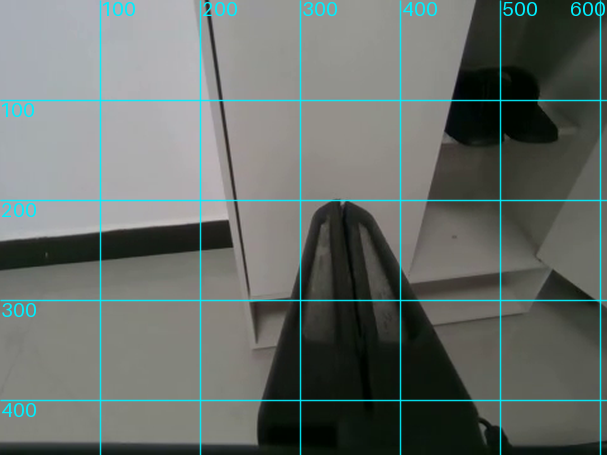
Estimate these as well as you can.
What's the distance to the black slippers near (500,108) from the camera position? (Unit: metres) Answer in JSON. {"value_m": 0.672}
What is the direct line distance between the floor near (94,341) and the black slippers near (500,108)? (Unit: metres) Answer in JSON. {"value_m": 0.863}
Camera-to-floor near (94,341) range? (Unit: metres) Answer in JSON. {"value_m": 0.816}
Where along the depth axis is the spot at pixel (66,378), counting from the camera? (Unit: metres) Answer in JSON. {"value_m": 0.761}
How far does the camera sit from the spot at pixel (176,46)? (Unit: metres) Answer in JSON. {"value_m": 0.704}
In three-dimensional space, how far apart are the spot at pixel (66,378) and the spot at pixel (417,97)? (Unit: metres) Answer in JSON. {"value_m": 0.771}
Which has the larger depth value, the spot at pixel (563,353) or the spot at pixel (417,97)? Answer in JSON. {"value": "spot at pixel (563,353)"}
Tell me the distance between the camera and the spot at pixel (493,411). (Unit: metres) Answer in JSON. {"value_m": 0.709}
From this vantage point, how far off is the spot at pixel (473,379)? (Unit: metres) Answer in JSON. {"value_m": 0.748}
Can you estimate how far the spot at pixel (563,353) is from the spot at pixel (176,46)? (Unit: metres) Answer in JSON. {"value_m": 0.918}
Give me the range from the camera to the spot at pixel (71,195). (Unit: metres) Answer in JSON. {"value_m": 0.857}
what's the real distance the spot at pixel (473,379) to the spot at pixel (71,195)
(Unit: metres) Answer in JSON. {"value_m": 0.874}
